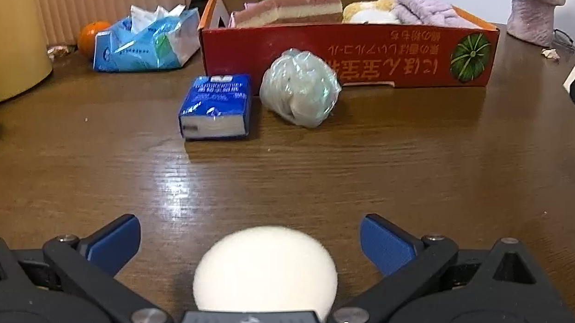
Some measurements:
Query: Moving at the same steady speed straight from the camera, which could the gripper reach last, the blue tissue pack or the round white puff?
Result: The blue tissue pack.
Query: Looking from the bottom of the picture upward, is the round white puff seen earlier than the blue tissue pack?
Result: Yes.
